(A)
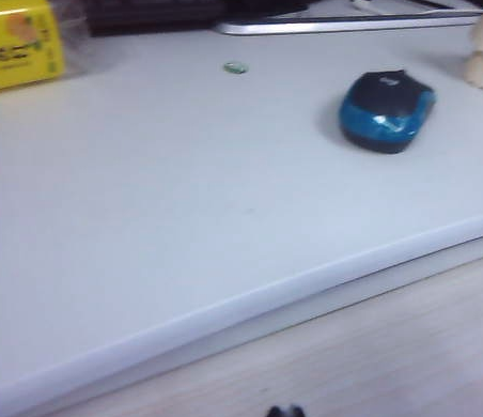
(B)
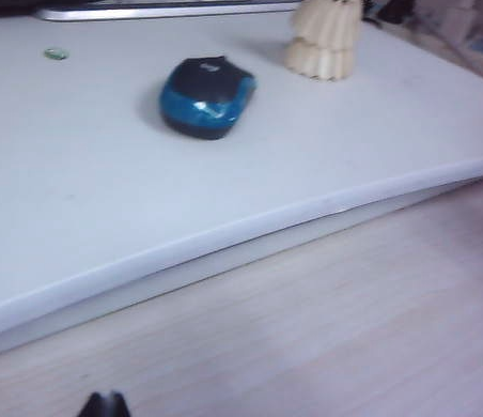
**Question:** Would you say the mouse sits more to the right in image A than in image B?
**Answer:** Yes.

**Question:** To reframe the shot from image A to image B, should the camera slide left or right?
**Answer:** Right.

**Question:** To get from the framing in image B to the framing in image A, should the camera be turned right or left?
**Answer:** Left.

